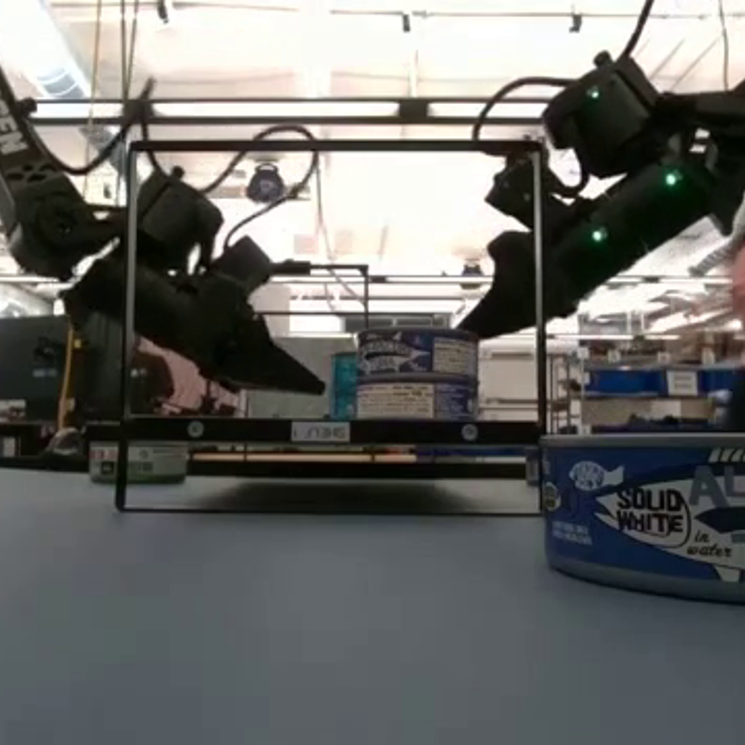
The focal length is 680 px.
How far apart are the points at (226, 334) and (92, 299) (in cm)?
12.4
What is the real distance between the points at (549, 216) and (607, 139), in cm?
6.4
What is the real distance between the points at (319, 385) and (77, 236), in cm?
21.7
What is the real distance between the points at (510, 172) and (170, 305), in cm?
27.4
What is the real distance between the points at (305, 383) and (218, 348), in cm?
7.4
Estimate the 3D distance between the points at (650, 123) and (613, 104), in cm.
2.9
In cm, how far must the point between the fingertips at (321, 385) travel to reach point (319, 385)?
0.5
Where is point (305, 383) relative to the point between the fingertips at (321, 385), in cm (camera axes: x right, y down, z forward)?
-1.3, -0.2, -0.8
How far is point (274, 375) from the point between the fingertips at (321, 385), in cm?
4.1
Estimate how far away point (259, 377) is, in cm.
53.2
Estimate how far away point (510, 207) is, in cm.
50.4
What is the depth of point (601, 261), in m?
0.481
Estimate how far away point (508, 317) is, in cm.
51.8
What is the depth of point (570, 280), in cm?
49.0
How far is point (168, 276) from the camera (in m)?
0.547
